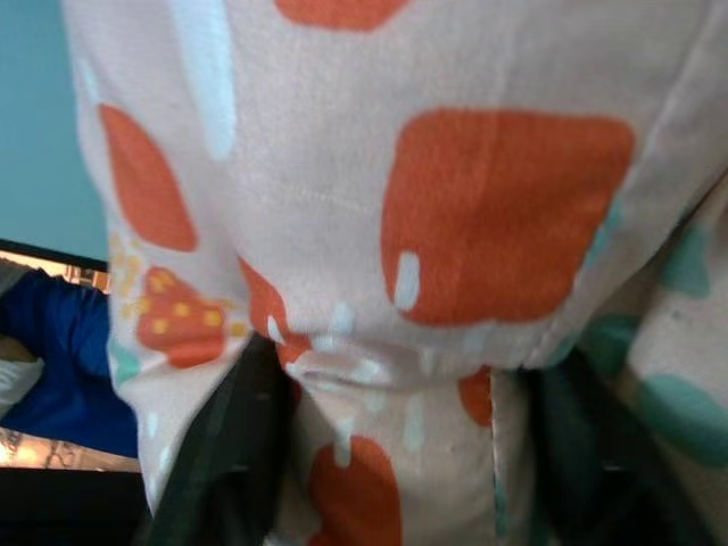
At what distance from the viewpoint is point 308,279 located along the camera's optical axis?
6.5 cm

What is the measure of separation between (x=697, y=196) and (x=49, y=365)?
102.3cm

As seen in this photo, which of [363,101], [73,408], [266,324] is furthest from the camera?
[73,408]

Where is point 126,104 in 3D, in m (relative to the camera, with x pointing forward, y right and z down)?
(0.071, -0.036, -0.025)

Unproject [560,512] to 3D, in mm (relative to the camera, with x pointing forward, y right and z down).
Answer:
(78, 34, 42)

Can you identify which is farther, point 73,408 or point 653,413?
point 73,408

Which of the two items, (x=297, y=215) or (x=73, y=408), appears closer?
(x=297, y=215)

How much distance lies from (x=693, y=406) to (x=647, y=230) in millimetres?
35

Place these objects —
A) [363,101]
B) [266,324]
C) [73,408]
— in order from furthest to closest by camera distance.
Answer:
[73,408]
[266,324]
[363,101]

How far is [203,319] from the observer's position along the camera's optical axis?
11.2 centimetres

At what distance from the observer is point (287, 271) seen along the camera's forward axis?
6.6 centimetres

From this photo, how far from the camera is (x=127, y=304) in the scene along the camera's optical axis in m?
0.117

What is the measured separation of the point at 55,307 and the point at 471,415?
1008 mm

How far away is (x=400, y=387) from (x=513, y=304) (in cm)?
2.3

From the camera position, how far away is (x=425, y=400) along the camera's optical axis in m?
0.075

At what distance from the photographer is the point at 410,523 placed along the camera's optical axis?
0.078 metres

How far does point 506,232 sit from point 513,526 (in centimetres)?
5.5

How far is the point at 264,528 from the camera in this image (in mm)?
78

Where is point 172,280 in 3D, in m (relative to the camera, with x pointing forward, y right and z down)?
(0.105, -0.043, 0.003)

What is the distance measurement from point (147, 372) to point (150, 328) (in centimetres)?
1.5

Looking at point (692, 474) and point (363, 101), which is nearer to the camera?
point (363, 101)

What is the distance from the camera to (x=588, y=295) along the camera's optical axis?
0.066 metres

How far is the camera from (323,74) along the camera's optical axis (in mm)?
54
